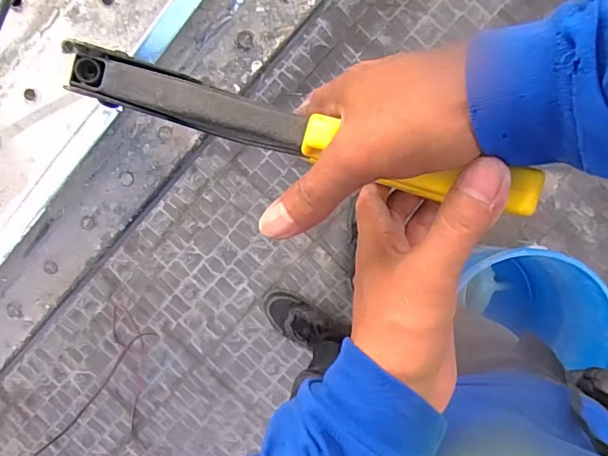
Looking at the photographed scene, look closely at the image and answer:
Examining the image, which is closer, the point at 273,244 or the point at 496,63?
the point at 496,63

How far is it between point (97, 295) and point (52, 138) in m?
1.037

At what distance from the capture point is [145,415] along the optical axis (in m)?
1.364

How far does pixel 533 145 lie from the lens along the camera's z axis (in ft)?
0.604

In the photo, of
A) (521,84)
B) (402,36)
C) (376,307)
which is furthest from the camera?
(402,36)

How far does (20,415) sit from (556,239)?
1.582 meters

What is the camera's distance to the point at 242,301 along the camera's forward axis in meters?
1.315

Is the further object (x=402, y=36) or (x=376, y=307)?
(x=402, y=36)

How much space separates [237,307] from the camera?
1.314 meters

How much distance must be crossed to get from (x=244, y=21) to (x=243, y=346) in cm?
108.8

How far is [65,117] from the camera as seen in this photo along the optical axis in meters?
0.384

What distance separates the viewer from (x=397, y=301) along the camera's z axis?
0.218m

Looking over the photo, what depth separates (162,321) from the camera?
1.325 m

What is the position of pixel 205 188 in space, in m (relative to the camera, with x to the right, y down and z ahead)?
(-0.266, -0.106, 1.285)

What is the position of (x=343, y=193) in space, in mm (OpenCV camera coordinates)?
(16, -15, 206)

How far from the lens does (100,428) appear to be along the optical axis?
1.373 metres

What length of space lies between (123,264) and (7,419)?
582 mm

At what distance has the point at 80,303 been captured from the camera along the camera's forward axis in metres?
1.338

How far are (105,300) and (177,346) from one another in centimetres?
23.6

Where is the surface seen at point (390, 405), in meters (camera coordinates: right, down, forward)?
(0.039, 0.080, 0.219)

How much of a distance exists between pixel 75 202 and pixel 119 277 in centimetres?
98.7

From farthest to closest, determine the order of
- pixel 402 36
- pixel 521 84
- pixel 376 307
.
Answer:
pixel 402 36 → pixel 376 307 → pixel 521 84

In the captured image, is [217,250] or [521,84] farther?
[217,250]
